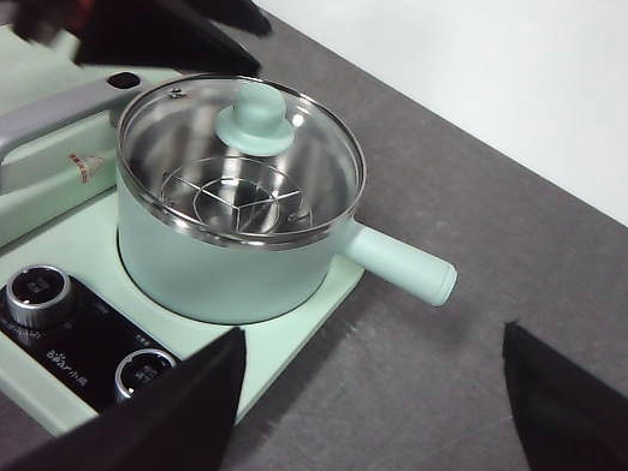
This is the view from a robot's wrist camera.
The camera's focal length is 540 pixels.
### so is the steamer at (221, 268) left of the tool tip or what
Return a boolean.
True

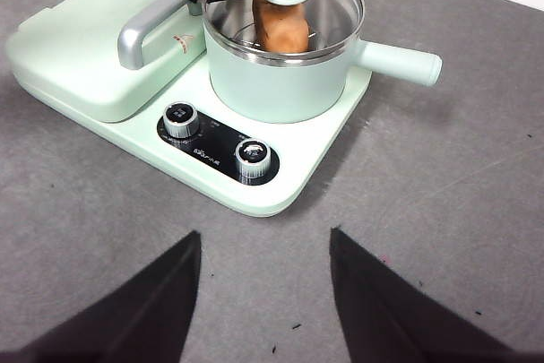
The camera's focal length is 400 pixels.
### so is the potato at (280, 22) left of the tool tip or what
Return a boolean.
False

